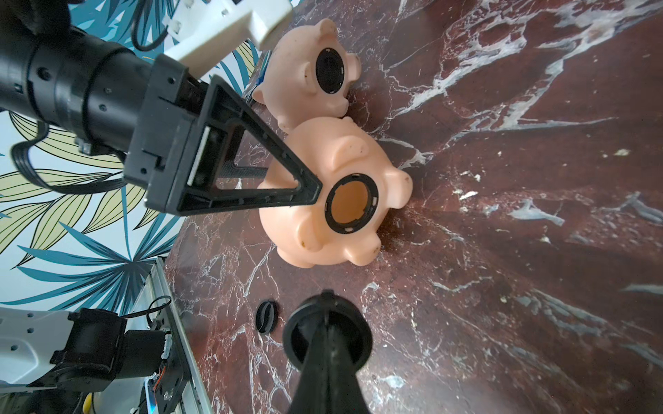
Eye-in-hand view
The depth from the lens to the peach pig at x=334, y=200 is 0.162 metres.
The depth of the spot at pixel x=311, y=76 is 0.246 metres.
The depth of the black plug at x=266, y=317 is 0.273 metres.
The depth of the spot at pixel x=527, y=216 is 0.150 metres.
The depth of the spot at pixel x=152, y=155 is 0.118 metres.
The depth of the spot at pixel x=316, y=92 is 0.257 metres.
